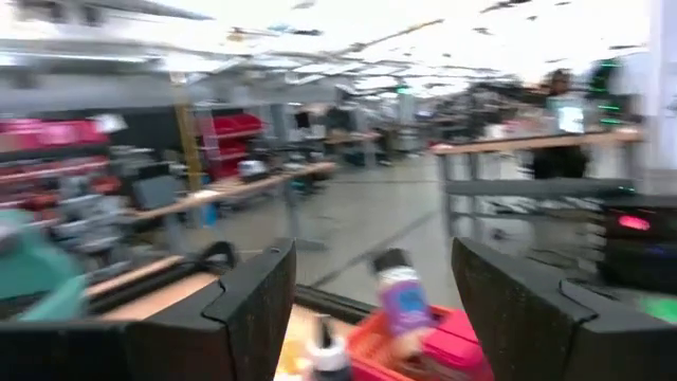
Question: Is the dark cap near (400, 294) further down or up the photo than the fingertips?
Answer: Down.

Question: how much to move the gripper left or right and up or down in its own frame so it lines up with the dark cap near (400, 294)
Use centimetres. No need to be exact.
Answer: 5 centimetres to the right, 17 centimetres down.

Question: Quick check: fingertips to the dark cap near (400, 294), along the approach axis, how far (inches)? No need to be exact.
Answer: 8 inches.

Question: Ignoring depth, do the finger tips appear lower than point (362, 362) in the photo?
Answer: No.

